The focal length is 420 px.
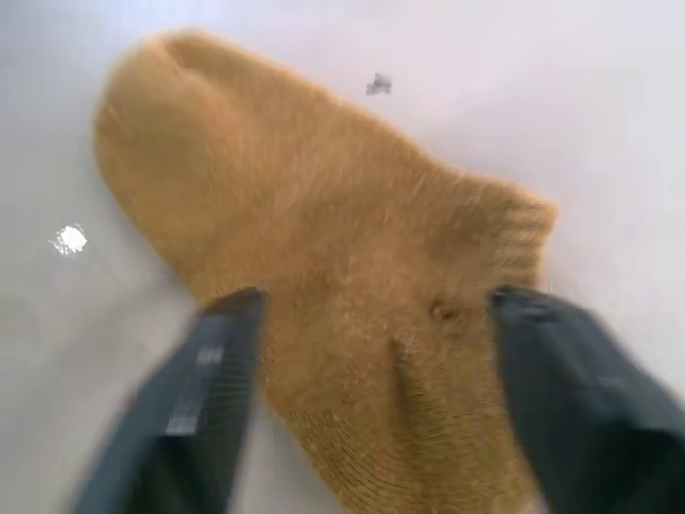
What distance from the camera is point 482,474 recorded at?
94mm

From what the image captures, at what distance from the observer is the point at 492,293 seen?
0.097 metres

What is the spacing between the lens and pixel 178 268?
0.425ft

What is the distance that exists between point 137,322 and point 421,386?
0.083m

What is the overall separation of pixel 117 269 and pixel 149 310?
0.018 metres

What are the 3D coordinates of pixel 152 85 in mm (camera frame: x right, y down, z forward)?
(-63, -59, 144)

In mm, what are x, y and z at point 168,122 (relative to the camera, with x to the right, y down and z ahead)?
(-57, -45, 141)

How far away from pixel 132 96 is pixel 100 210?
0.041 meters

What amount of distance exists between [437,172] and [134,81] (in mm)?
109

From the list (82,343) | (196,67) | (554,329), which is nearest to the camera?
(554,329)

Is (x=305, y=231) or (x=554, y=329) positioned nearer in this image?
(x=554, y=329)

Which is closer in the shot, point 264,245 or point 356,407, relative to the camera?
point 356,407

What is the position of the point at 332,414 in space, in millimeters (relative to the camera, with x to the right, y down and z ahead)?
(-1, 39, 103)

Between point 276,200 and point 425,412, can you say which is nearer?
point 425,412

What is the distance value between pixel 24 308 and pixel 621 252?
0.178m

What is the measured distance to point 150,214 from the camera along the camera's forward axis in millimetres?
137

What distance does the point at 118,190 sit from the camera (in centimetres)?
14.0

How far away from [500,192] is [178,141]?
10.4 centimetres

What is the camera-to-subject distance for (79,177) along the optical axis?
14.2 cm

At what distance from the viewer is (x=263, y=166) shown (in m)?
0.137

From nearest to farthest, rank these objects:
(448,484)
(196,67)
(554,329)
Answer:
(554,329) < (448,484) < (196,67)

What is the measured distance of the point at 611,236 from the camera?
120 millimetres

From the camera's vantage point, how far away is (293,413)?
4.13 inches
